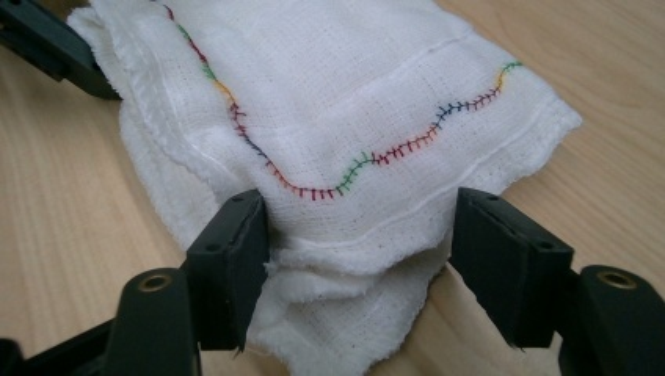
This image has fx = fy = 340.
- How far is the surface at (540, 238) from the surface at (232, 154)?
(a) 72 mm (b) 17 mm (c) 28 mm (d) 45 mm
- (a) 72 mm
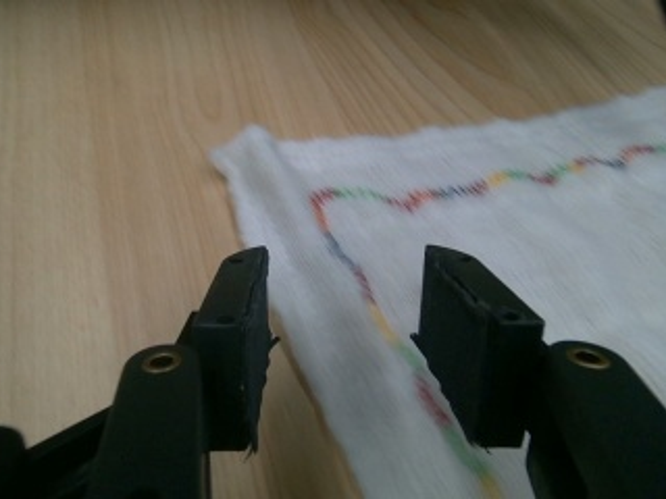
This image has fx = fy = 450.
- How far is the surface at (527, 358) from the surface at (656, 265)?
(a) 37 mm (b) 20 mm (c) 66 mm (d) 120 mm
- (d) 120 mm
